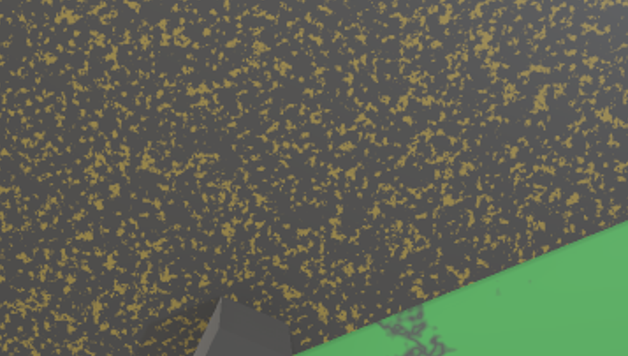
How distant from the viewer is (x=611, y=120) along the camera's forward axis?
215 millimetres

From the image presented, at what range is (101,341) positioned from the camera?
0.712 ft

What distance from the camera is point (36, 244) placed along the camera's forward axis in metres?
0.208

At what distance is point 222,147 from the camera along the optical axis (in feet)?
0.677

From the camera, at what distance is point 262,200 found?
0.211m

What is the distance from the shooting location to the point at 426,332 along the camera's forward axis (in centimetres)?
22.7

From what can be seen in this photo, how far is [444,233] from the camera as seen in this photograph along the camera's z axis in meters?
0.218

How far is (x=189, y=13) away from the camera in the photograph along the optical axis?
197 mm

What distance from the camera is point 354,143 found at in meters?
0.209
